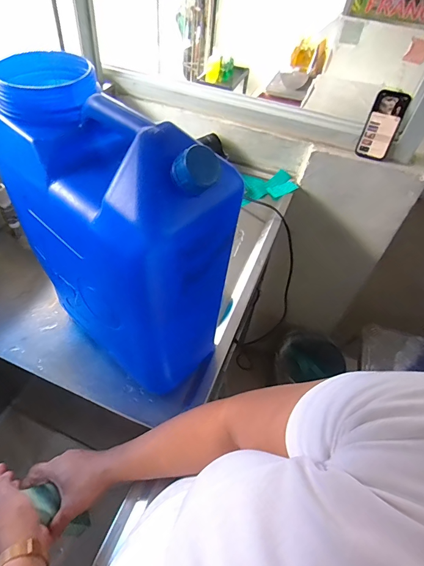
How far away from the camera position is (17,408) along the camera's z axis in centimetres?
89.1

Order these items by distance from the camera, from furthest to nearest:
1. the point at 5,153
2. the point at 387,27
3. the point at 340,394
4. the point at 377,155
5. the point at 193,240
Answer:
the point at 387,27, the point at 377,155, the point at 5,153, the point at 193,240, the point at 340,394

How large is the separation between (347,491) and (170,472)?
310 millimetres

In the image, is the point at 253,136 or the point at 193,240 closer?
the point at 193,240

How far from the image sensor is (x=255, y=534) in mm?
217

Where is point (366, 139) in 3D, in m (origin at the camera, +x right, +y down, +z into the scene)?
(0.382, -0.357, 0.894)

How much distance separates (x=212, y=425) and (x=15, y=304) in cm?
49.8

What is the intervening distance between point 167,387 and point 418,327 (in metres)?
1.05

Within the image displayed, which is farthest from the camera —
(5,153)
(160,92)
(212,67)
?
(212,67)

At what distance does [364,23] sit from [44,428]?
5.766ft

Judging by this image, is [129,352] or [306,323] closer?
[129,352]

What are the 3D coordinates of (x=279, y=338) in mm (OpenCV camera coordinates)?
(267, 224, 1416)

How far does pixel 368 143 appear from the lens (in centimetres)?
89.7

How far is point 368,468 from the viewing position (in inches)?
8.16

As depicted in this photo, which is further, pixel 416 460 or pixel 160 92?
pixel 160 92

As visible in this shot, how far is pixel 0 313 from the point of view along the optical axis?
2.180 feet

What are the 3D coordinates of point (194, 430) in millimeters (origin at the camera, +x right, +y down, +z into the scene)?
(-23, 181, 427)

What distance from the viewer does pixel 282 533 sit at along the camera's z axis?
0.21 meters

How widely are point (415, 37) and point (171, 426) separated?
1596mm

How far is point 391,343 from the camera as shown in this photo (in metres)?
1.23

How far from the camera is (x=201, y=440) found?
42.3 centimetres

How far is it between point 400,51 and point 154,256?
61.15 inches

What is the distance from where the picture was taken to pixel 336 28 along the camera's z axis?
143.9 centimetres
